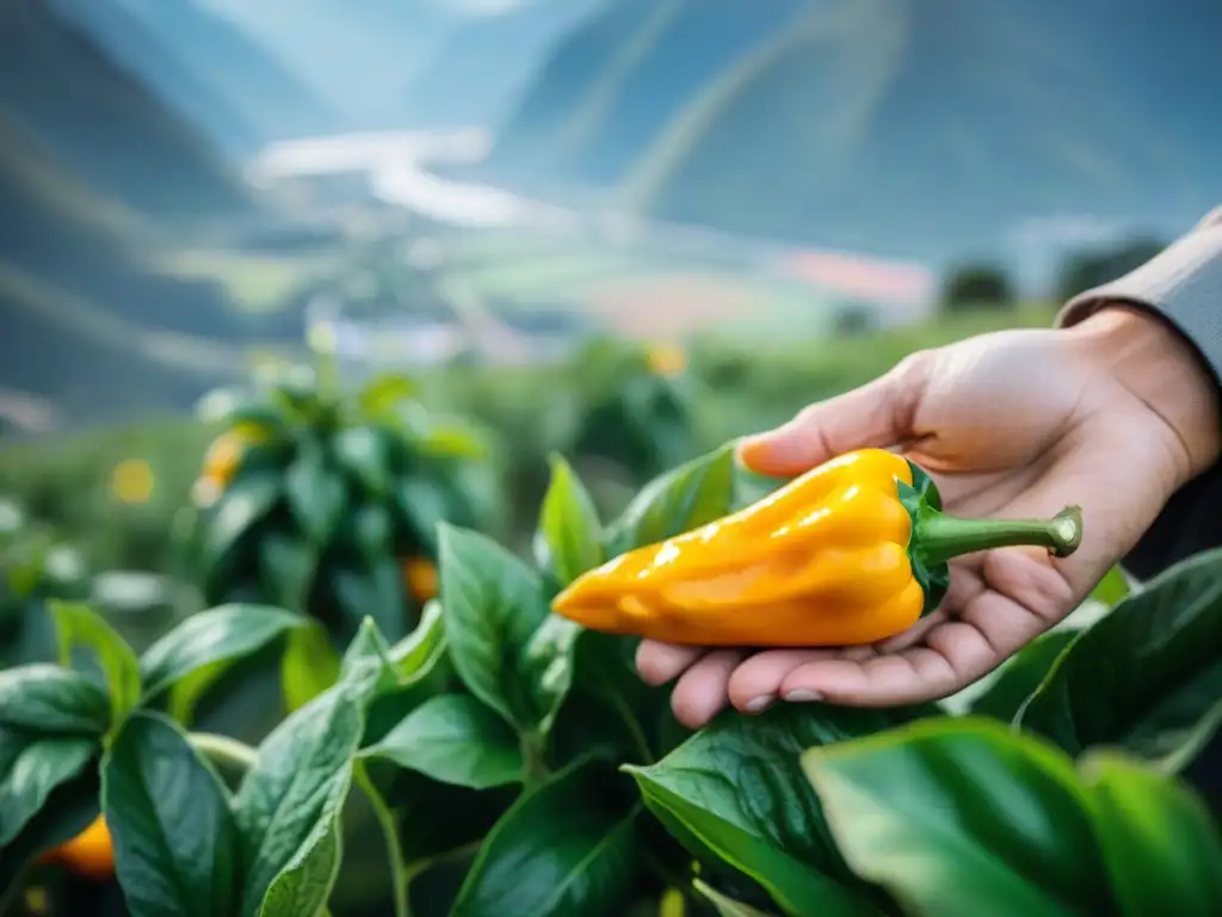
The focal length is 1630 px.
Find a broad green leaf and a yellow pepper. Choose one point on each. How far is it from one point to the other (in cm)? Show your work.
Broad green leaf: at (492, 622), depth: about 53.9 cm
Yellow pepper: at (806, 562), depth: about 51.4 cm
Difference in the image plane: about 10.3 cm
Depth difference = 53.9 - 51.4 = 2.5 cm
Distance = sqrt(difference in the image plane^2 + depth difference^2) = sqrt(10.3^2 + 2.5^2) = 10.6 cm
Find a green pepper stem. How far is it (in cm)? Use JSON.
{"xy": [994, 535], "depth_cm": 50.0}
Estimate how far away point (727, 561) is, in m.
0.52
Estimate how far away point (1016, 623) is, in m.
0.51
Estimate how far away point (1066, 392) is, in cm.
56.0
